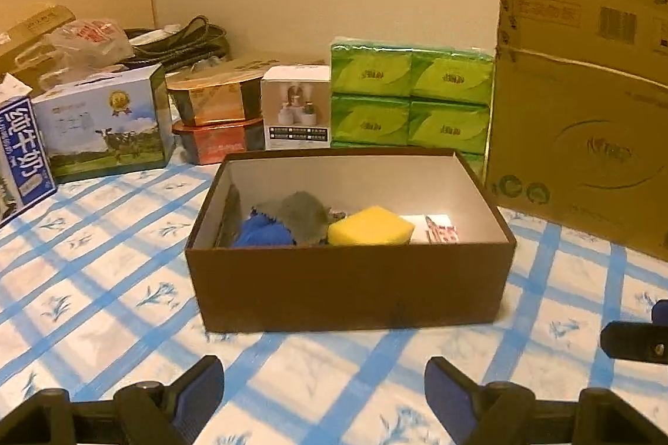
Which thirds line would the blue checked cloth at (77, 295) have to cross the centre of the frame to reach: right or left?

right

Gust hitting the blue checked cloth at (77, 295) on its centre-facing side: would it move left or right in the photo?

left

